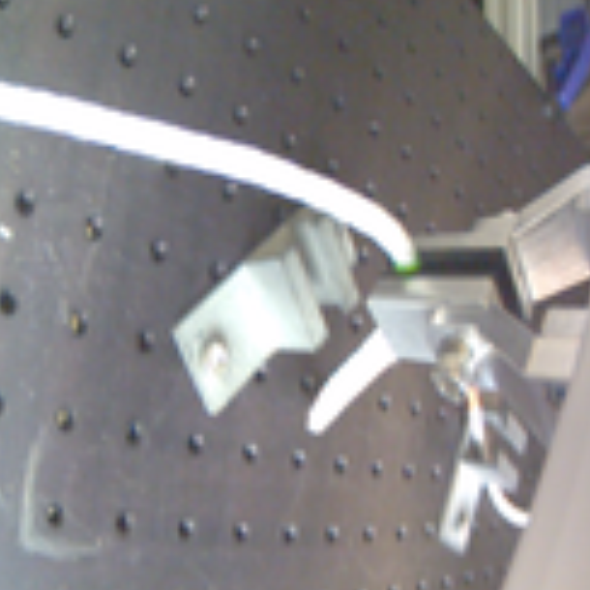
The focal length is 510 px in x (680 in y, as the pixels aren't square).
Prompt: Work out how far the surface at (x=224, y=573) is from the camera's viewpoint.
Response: 18.8 cm

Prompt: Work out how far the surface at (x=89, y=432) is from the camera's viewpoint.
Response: 15.9 cm

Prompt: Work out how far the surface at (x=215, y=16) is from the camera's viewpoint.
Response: 19.3 cm

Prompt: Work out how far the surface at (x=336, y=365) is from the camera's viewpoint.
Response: 22.6 cm

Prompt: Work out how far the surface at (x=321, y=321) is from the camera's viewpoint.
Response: 18.6 cm

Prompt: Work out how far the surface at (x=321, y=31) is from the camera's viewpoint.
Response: 22.7 cm

